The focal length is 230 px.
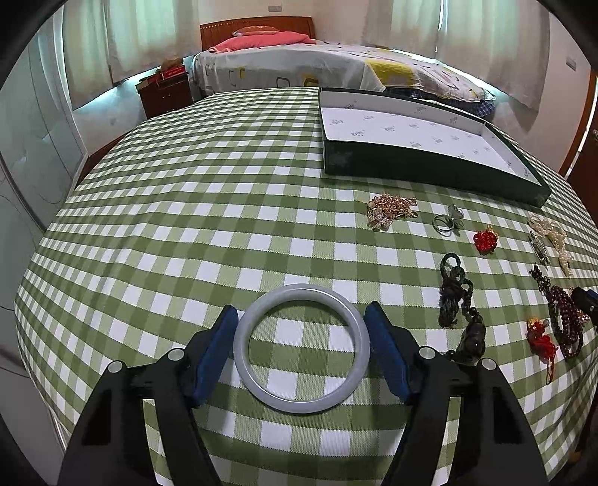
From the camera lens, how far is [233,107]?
0.345 m

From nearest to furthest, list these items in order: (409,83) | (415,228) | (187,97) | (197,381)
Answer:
(197,381) → (415,228) → (409,83) → (187,97)

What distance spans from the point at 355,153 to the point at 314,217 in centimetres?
6.8

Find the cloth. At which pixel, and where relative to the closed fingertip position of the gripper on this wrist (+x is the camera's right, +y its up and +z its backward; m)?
(187, 231), offset (-0.088, 0.049, -0.030)

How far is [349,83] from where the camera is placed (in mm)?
516

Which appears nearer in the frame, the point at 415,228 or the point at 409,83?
the point at 415,228

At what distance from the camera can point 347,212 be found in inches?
6.68

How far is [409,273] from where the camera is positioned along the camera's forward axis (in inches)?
5.41

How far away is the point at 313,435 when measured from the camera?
8.3 cm

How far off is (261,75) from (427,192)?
1.010 m

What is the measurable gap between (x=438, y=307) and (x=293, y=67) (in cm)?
87.8

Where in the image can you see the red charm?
(541, 338)

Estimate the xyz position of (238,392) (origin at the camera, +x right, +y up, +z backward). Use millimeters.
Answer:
(-32, -71, -96)

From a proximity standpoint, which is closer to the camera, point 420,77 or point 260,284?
point 260,284

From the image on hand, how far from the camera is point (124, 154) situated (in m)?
0.270

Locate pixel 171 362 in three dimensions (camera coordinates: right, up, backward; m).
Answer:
(-0.048, -0.041, -0.066)

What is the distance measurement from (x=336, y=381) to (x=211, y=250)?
0.376 feet

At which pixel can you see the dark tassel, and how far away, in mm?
(457, 298), 117 mm

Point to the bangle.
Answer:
(301, 348)

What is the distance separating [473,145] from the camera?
26.9cm

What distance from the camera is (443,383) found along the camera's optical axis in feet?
0.181
